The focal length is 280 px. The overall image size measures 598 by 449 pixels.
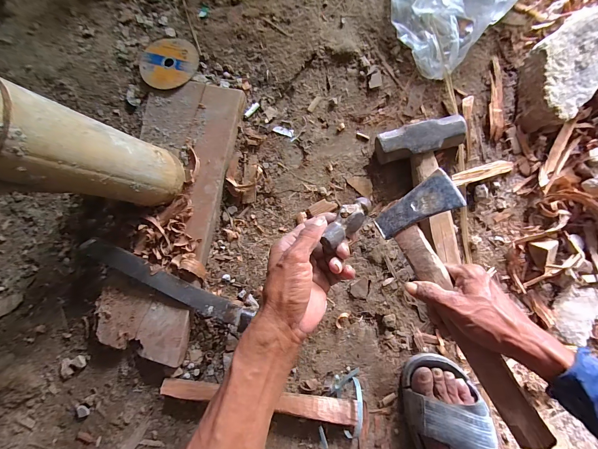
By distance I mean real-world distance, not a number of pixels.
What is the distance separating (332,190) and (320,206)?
0.111ft

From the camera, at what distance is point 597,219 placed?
414 mm

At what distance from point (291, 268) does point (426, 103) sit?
13.74 inches

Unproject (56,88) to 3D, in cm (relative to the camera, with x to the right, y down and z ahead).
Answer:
(-40.4, -22.7, 46.4)

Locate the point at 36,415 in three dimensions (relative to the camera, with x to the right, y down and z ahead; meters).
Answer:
(-0.450, 0.327, 0.478)

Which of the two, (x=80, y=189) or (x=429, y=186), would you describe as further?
(x=429, y=186)

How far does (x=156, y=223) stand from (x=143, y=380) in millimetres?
254

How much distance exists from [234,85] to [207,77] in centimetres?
4.6

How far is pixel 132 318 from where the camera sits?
1.399 feet

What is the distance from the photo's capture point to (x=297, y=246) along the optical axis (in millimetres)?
283

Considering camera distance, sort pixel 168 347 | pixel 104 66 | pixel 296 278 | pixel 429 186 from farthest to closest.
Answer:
pixel 104 66
pixel 168 347
pixel 429 186
pixel 296 278

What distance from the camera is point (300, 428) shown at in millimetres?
413

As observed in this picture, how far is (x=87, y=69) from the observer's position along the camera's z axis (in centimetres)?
46.0

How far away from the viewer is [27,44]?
47.3 centimetres

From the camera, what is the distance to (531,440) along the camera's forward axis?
0.28 m

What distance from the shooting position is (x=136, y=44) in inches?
18.18

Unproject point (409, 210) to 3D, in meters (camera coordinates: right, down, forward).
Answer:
(0.145, -0.018, 0.364)

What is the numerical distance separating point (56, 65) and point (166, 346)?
1.643 feet

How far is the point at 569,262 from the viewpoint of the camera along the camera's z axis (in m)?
0.40

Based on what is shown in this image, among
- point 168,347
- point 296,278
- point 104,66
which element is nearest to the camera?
point 296,278

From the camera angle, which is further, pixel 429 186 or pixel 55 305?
pixel 55 305

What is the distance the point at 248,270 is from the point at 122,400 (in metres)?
0.30
